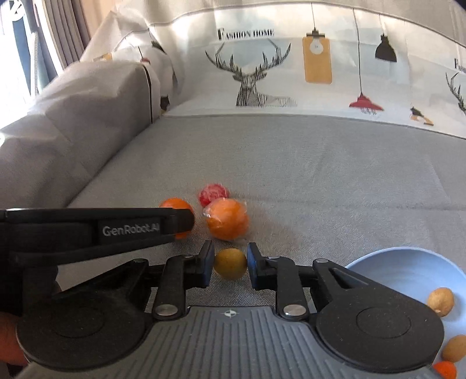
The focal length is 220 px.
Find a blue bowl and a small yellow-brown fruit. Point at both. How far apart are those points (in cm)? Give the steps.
Blue bowl: pixel (408, 262), depth ≈ 13.3 cm
Small yellow-brown fruit: pixel (230, 262), depth ≈ 12.8 cm
Offset in the image plane ≈ 15.1 cm
Depth offset = 13.3 − 12.8 = 0.5 cm
Straight-line distance = √(offset in the image plane² + depth offset²) = √(15.1² + 0.5²) = 15.1 cm
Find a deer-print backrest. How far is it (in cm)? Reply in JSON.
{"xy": [253, 73], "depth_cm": 42.9}
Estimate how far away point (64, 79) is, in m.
0.262
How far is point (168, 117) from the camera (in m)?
0.426
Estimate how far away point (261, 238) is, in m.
0.203
